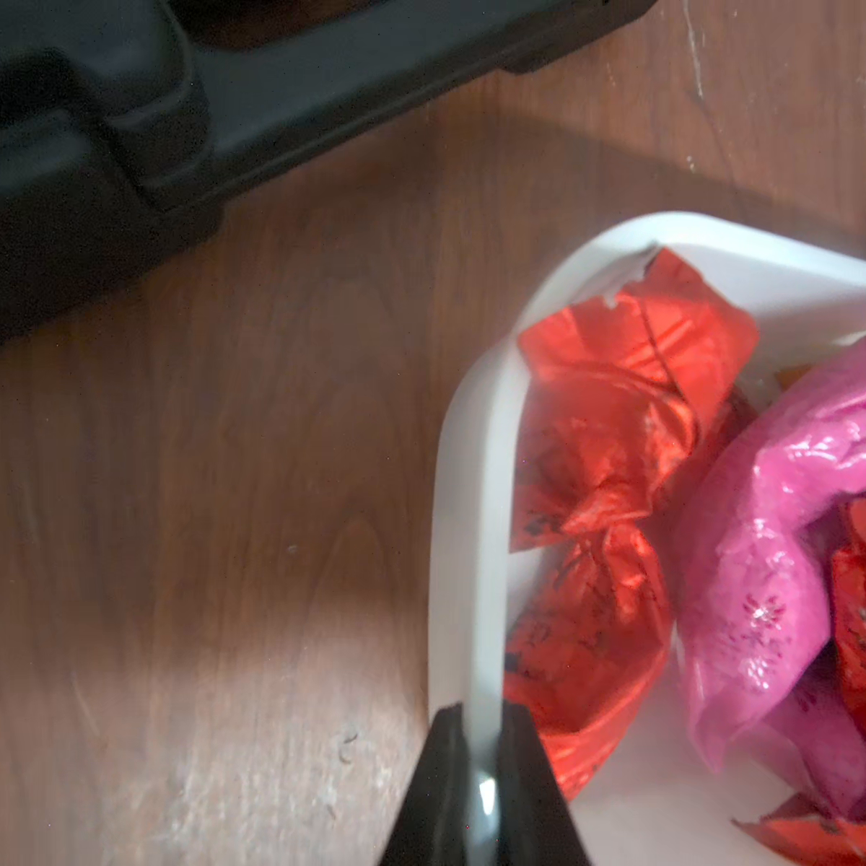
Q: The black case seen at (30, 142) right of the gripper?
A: No
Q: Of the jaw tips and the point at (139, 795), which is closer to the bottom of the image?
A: The point at (139, 795) is closer to the bottom edge than the jaw tips.
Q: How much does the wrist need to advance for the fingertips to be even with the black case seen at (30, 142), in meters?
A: Looks like 0.012 m.
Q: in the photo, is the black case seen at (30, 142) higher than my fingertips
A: Yes.
